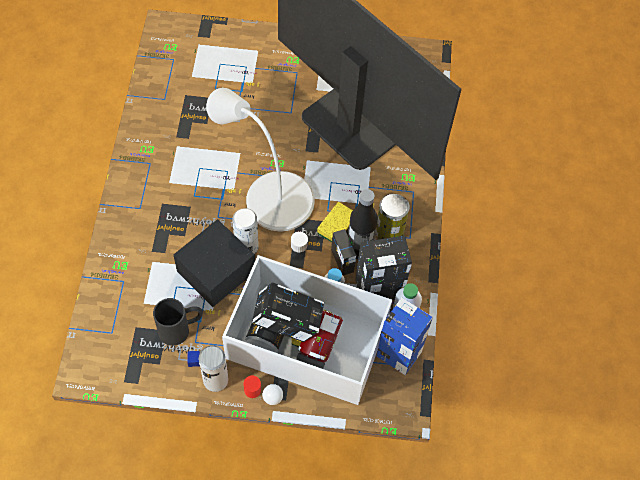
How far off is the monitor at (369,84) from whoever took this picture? 2.22 m
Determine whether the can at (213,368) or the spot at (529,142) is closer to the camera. the can at (213,368)
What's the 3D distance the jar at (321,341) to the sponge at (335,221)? 0.33 m
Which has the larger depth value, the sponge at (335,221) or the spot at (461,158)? the spot at (461,158)
